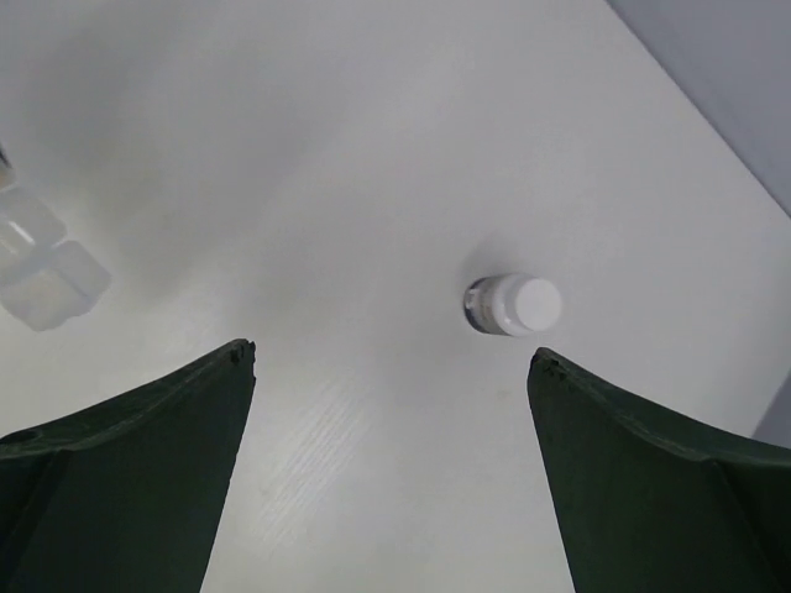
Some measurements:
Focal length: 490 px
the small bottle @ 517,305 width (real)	2 inches
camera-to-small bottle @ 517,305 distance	14 inches
